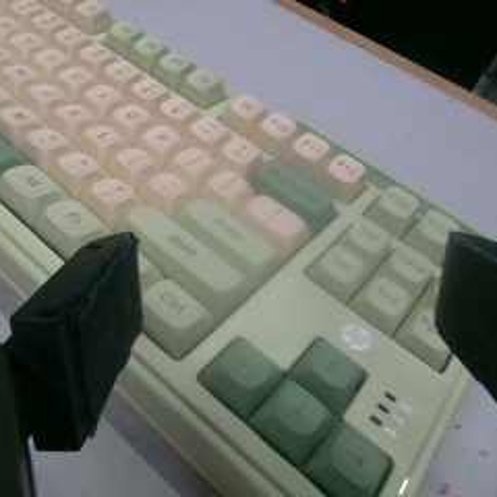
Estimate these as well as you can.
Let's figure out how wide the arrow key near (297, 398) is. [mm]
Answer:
about 17 mm
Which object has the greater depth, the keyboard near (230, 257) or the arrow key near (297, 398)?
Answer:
the keyboard
